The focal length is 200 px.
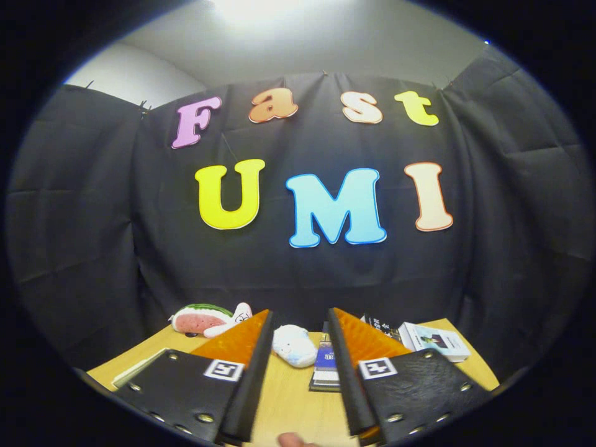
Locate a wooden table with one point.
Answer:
[294,403]

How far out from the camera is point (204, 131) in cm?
89.6

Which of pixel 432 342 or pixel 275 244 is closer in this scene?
pixel 432 342

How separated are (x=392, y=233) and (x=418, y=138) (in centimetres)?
54.5

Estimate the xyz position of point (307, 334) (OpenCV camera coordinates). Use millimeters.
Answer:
(25, 376, 518)

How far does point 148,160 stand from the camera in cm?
90.1

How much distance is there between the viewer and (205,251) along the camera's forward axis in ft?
2.805

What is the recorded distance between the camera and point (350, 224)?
78.8cm

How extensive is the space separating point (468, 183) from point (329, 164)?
69.1cm

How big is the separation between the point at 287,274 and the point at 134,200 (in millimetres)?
979

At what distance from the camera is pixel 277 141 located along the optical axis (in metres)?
0.853

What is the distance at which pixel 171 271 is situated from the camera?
2.833 feet

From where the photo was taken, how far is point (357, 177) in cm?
79.3

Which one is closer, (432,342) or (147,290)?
(432,342)

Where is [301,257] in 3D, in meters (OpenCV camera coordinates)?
(0.014, 0.159, 0.809)

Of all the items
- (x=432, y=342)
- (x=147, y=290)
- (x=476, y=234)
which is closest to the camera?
(x=432, y=342)

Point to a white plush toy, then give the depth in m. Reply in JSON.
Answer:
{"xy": [295, 345], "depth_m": 0.465}

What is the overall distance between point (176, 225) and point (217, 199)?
0.873 feet

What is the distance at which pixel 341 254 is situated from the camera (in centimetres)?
78.8
